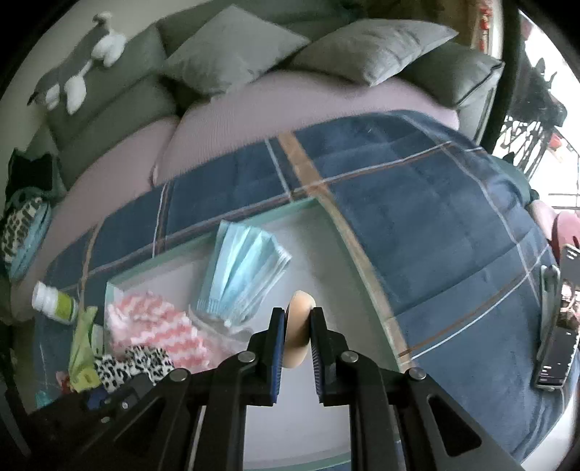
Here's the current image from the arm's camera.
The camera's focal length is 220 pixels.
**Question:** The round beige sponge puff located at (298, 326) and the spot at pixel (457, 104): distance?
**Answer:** 64.8 centimetres

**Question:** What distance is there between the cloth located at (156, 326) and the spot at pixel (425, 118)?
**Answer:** 50.7 centimetres

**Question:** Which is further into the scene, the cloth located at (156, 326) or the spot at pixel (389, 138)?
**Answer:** the spot at pixel (389, 138)

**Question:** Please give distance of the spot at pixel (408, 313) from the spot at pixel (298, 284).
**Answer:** 10.5 centimetres

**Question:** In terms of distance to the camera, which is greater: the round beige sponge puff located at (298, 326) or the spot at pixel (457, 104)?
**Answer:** the spot at pixel (457, 104)

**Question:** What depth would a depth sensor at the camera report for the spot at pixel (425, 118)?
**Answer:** 30.1 centimetres

